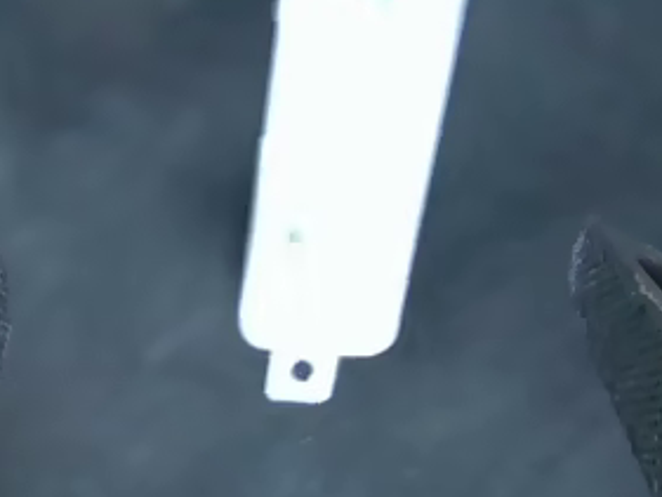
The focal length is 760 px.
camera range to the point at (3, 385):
18.2 centimetres
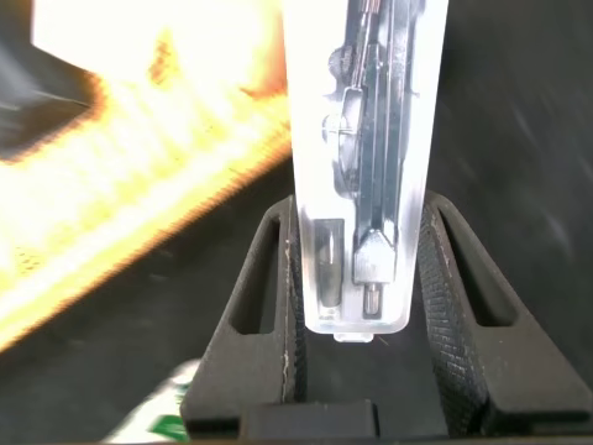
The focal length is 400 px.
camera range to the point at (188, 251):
26.1 centimetres
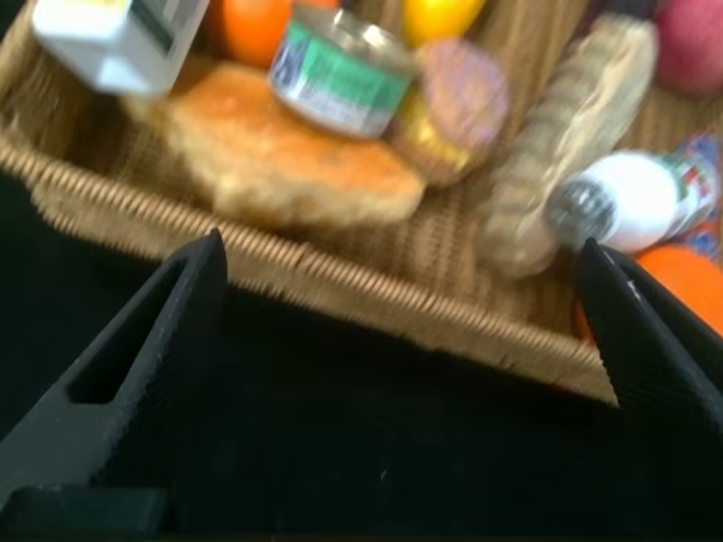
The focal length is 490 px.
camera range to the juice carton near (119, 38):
18.2 centimetres
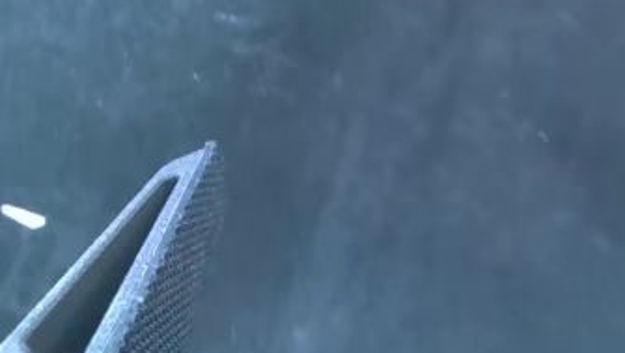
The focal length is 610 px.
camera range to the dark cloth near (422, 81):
29.0 centimetres
